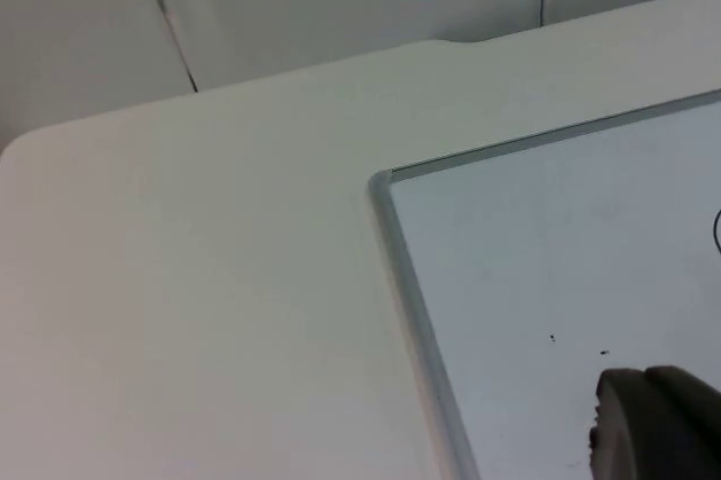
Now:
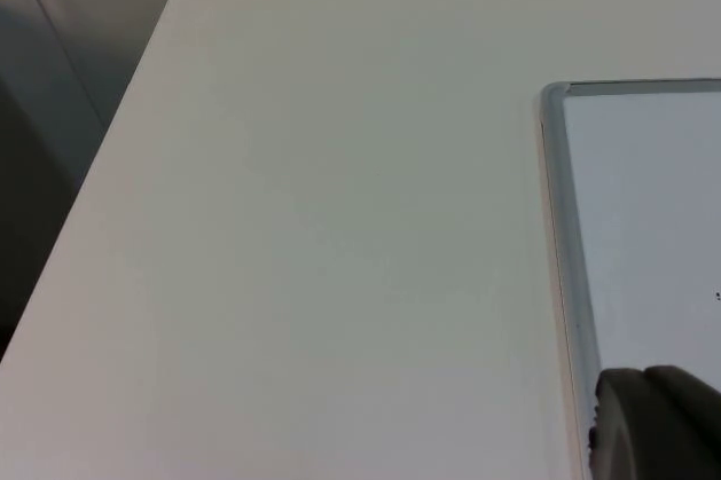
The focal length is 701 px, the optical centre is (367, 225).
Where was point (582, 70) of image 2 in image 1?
[401, 155]
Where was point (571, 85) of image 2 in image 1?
[393, 172]
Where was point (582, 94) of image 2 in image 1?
[404, 177]
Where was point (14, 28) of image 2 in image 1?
out of view
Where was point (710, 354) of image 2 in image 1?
[556, 393]
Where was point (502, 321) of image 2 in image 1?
[370, 411]
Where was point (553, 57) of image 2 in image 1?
[373, 149]
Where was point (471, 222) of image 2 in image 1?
[326, 321]
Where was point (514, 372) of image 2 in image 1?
[389, 459]
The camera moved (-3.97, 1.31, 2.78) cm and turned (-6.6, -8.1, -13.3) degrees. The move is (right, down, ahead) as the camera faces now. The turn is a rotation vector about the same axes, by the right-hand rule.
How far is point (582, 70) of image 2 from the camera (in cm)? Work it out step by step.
In image 1: (401, 155)
Lens distortion: small
Without the rotation = (401, 155) rotated by (6.6, 8.1, 13.3) degrees = (528, 93)
Disparity in x = 528 - 582 = -54 px
Pixels from centre = 528 - 367 = 161 px
Depth = (focal length · move right - pixels from centre · move ahead) / disparity = (701 · (-3.97) - 161 · 2.78) / (-54) = (-2782.97 - 447.58) / (-54) = -3230.55 / (-54) = 59.8 cm
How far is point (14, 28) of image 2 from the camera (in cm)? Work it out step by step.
In image 1: out of view, so can't triangulate
Depth ≈ 91.3 cm
